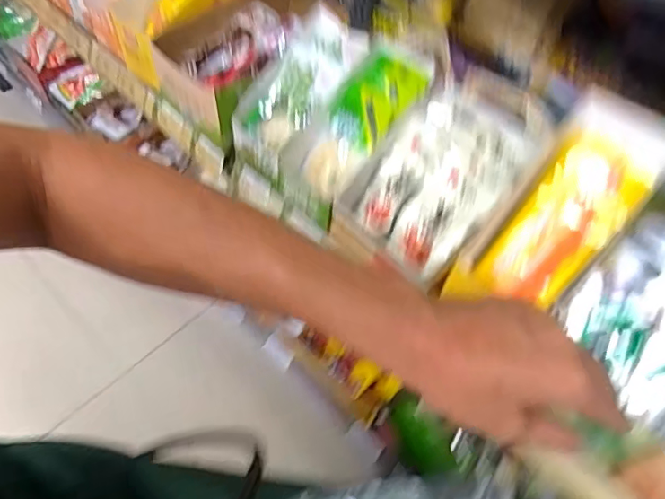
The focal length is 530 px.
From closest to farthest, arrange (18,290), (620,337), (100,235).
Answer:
(100,235) < (620,337) < (18,290)

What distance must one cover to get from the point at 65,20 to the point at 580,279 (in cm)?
90.6

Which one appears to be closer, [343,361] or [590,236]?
[590,236]

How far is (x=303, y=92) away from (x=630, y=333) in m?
0.44

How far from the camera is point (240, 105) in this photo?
674 millimetres

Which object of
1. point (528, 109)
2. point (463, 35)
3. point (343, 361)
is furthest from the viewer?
point (343, 361)

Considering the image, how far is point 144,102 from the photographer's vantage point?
800 mm

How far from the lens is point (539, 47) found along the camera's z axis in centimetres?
57.7

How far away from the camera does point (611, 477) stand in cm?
48.8

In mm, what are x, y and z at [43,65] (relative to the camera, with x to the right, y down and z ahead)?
(-640, -407, 1164)

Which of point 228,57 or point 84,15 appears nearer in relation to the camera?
point 228,57

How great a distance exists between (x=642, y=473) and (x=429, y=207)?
313 millimetres

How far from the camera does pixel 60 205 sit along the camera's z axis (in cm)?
30.2

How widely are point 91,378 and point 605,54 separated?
3.621ft

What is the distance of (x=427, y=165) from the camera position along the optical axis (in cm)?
56.3

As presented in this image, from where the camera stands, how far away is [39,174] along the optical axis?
0.29m

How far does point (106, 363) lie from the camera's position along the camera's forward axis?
114.4cm

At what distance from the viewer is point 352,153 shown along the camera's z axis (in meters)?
0.63

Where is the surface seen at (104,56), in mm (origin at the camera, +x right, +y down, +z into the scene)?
(-385, -327, 888)

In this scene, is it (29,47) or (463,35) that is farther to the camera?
(29,47)

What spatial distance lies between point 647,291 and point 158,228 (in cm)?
39.6

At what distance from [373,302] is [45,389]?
1048 millimetres

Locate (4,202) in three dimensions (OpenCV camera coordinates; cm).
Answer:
(-17.9, -2.6, 28.7)
